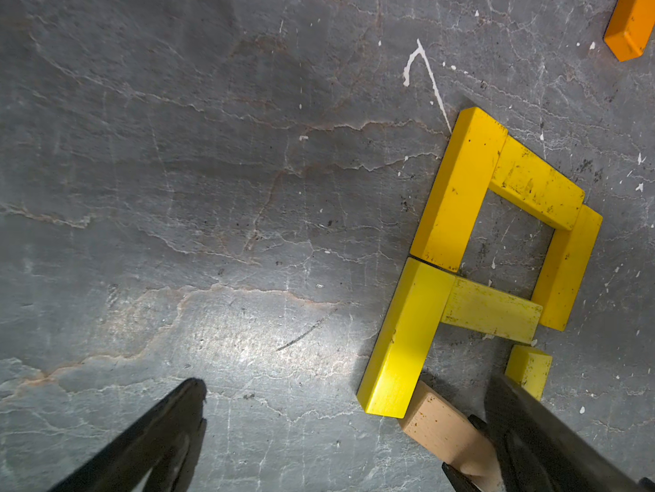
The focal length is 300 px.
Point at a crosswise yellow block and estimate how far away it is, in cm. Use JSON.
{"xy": [411, 320], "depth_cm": 17.9}
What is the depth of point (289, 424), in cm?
17.5
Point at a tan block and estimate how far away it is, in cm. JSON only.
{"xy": [435, 424], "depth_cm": 19.2}
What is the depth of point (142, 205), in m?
0.133
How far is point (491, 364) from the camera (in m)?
0.231
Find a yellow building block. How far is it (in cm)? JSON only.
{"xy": [476, 141], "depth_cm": 17.6}
